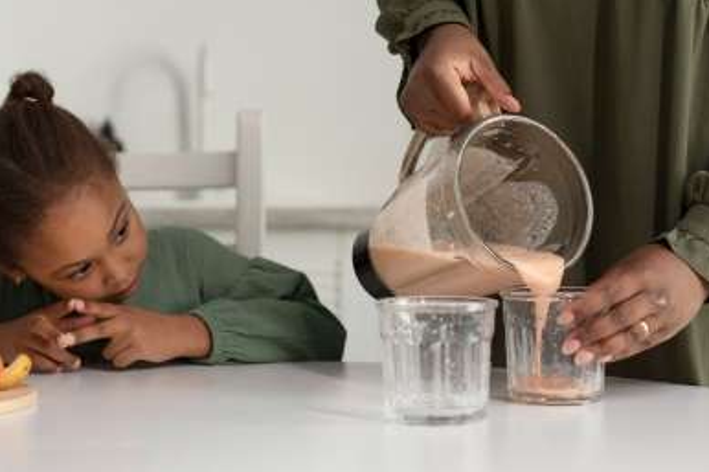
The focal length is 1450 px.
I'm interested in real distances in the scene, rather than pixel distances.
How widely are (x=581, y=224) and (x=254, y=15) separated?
7.88ft

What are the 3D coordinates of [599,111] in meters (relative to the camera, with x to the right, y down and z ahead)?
(0.23, -0.12, 1.34)

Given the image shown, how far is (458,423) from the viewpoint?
101cm

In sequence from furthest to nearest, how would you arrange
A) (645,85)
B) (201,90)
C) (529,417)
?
(201,90) > (645,85) > (529,417)

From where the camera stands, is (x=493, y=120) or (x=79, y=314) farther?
(x=79, y=314)

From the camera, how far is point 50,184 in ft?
4.90

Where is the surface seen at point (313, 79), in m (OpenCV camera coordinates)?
(-0.10, -0.38, 3.48)

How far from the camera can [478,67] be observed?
1179 mm

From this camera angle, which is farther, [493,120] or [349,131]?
[349,131]

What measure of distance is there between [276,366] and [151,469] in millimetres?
564

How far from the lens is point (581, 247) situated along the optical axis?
1.14m

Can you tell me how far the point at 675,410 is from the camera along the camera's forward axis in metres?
1.09

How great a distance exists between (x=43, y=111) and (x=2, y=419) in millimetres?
609

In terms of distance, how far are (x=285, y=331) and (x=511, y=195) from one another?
38cm

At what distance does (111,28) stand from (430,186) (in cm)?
242

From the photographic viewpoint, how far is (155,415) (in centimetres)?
105

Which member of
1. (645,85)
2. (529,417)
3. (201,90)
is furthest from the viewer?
(201,90)

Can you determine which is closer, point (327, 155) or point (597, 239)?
point (597, 239)

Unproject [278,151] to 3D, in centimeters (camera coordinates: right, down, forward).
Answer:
(-18, -20, 348)

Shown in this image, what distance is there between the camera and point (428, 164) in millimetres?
1137

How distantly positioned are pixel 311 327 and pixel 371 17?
210cm

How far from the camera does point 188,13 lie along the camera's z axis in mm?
3444

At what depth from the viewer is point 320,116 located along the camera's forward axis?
3489mm
